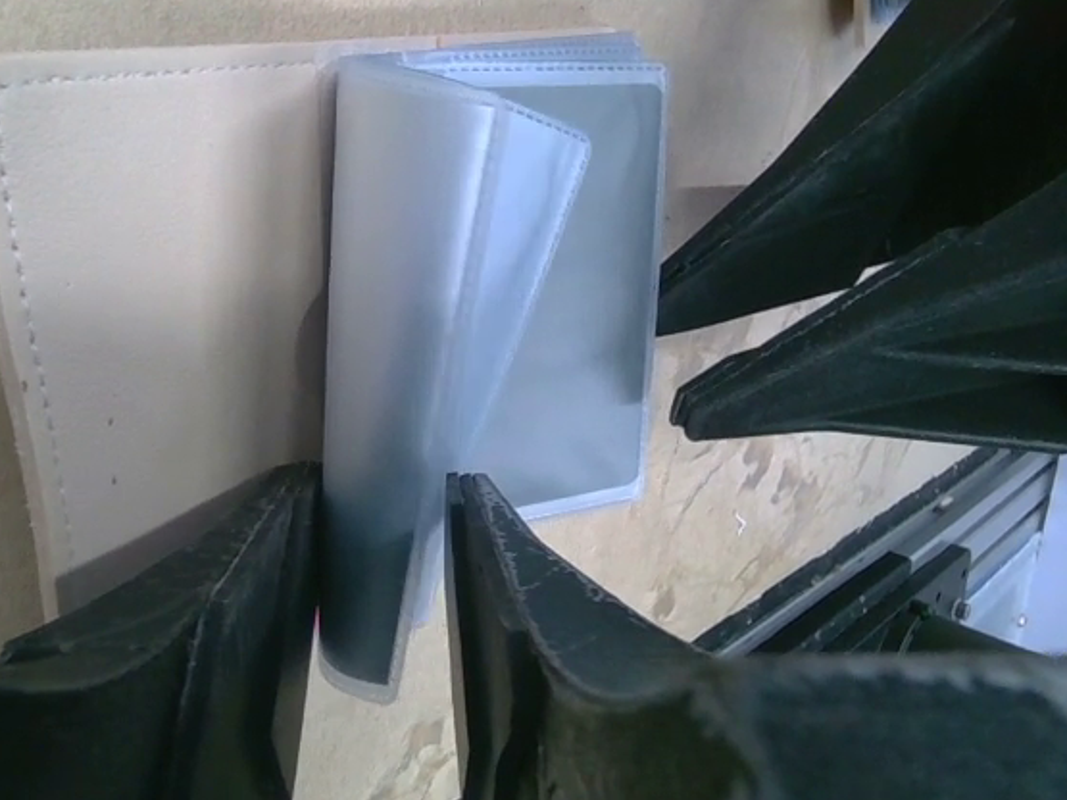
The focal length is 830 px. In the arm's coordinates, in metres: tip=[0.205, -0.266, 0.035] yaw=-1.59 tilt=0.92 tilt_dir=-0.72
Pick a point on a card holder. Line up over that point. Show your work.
Card holder: pixel (158, 268)
Where the gripper would land: (383, 485)
Gap right in the image ≈ -0.037 m
Gap up in the image ≈ 0.039 m
Image right, in the arm's axes = (cos(yaw), sin(yaw)) = (cos(-1.59), sin(-1.59)) = (-0.019, -1.000)
Image up, in the arm's axes = (-sin(yaw), cos(yaw)) = (1.000, -0.019)
Move = gap right × image right + gap up × image up = -0.037 × (-0.019, -1.000) + 0.039 × (1.000, -0.019) = (0.040, 0.036) m
New position = tip + move = (0.205, -0.266) + (0.040, 0.036) = (0.245, -0.230) m
Length of the move = √(0.040² + 0.036²) = 0.054 m
Lined up before the move (within 0.02 m)? 0.054 ≥ 0.02, so no
